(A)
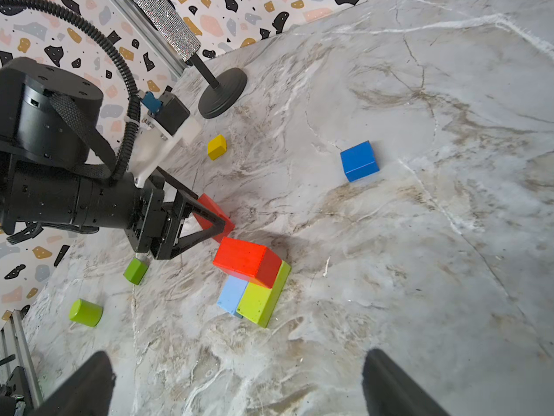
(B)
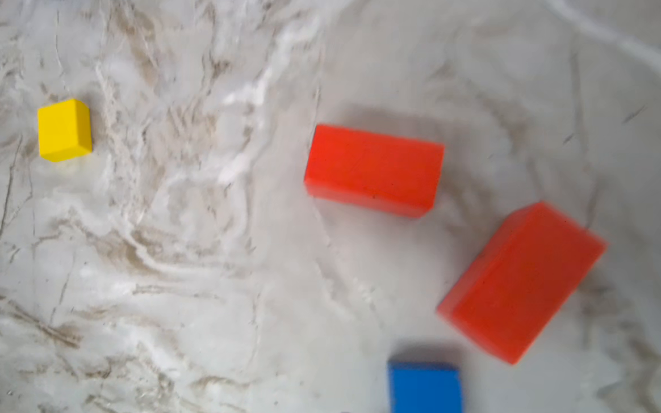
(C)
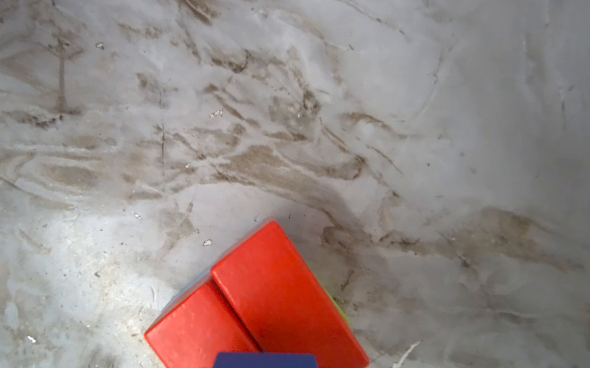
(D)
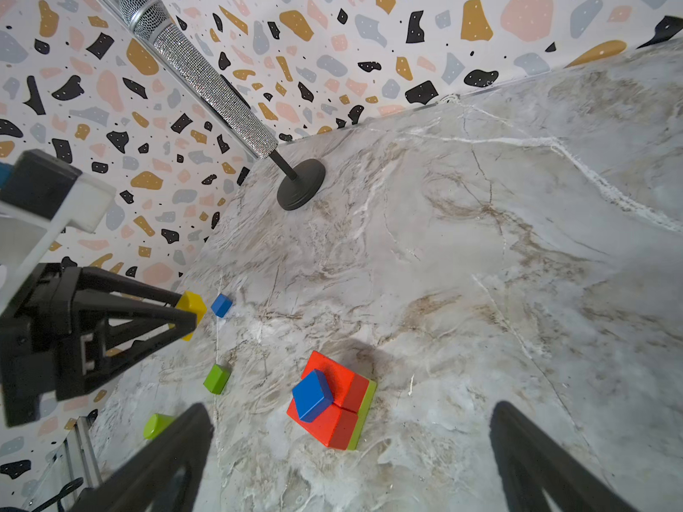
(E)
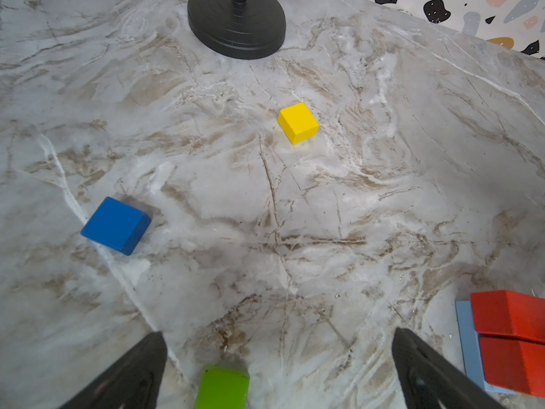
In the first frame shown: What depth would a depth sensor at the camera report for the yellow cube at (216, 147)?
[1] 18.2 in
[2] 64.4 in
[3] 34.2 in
[1] 18.2 in
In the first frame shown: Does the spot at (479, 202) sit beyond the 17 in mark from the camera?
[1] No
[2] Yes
[1] No
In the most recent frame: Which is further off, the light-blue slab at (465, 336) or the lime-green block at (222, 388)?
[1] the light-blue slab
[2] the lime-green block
[1] the light-blue slab
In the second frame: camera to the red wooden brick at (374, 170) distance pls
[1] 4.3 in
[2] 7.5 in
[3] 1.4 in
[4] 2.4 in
[2] 7.5 in
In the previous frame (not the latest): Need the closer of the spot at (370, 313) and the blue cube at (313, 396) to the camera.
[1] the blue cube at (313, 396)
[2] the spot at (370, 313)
[1] the blue cube at (313, 396)
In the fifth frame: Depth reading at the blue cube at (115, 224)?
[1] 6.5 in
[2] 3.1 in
[1] 6.5 in
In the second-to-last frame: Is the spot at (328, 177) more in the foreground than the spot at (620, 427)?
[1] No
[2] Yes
[1] No
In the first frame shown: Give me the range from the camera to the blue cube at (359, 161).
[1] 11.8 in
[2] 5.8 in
[1] 11.8 in
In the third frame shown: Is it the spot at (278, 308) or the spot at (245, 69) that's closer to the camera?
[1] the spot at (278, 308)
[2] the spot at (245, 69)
[1] the spot at (278, 308)
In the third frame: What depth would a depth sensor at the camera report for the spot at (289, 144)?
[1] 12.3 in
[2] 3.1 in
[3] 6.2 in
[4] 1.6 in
[3] 6.2 in
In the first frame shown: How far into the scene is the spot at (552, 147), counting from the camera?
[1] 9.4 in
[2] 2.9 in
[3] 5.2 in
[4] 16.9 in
[1] 9.4 in
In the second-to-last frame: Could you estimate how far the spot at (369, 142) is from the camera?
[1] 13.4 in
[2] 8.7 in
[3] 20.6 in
[3] 20.6 in
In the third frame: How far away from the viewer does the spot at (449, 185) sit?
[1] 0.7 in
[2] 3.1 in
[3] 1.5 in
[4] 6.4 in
[4] 6.4 in
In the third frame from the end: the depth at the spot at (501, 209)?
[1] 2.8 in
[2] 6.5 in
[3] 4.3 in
[2] 6.5 in
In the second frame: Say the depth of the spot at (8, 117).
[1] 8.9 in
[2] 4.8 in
[1] 8.9 in
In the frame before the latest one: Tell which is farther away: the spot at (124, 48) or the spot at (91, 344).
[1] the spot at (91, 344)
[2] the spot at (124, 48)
[2] the spot at (124, 48)
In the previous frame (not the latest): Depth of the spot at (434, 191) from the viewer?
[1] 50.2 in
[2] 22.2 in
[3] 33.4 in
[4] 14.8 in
[4] 14.8 in
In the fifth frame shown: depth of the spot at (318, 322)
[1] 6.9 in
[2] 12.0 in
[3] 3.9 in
[1] 6.9 in
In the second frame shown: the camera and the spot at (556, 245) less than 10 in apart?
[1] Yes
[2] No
[1] Yes
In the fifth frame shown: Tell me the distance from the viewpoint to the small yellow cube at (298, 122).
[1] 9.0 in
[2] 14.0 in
[1] 9.0 in
